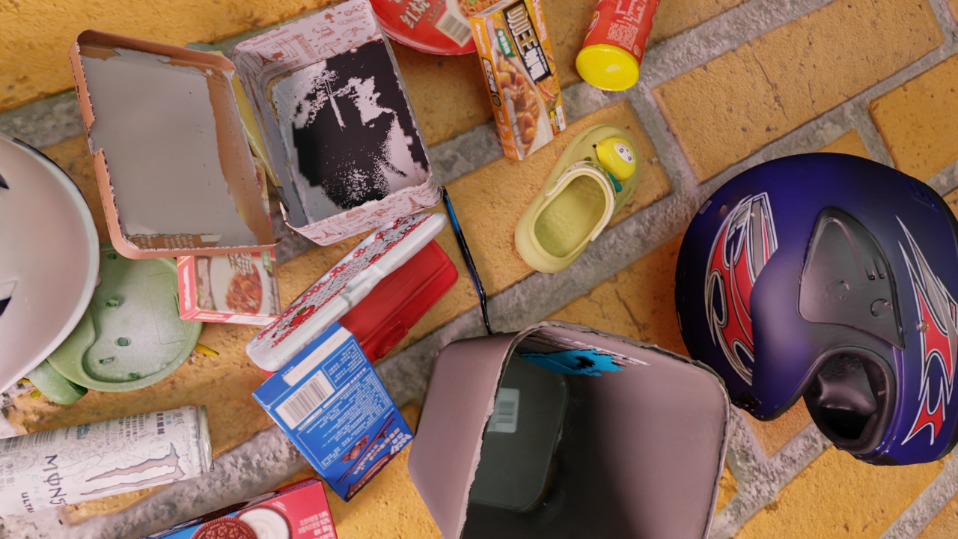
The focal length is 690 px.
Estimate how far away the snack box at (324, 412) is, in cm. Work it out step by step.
Opposite edges: (295, 356), (387, 463)
Real span ≈ 11.8 cm
Apparent span = sqrt((387 - 295)^2 + (463 - 356)^2) = 141 px
Depth = focal length * real span / apparent span = 690 * 11.8 / 141 = 57.7 cm
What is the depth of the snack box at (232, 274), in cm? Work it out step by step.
Opposite edges: (256, 158), (271, 322)
Real span ≈ 13.6 cm
Apparent span = sqrt((271 - 256)^2 + (322 - 158)^2) = 165 px
Depth = focal length * real span / apparent span = 690 * 13.6 / 165 = 56.9 cm
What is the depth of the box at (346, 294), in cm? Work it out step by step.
Opposite edges: (266, 376), (446, 217)
Real span ≈ 21.0 cm
Apparent span = sqrt((446 - 266)^2 + (376 - 217)^2) = 240 px
Depth = focal length * real span / apparent span = 690 * 21.0 / 240 = 60.4 cm
